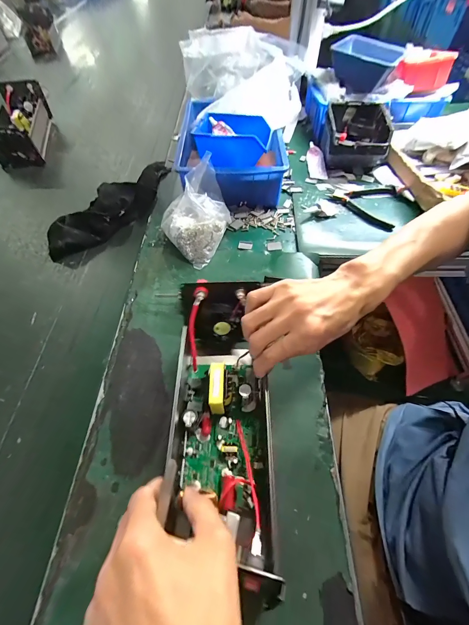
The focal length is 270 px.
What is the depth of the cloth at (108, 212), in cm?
53.6
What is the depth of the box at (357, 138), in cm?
60.3
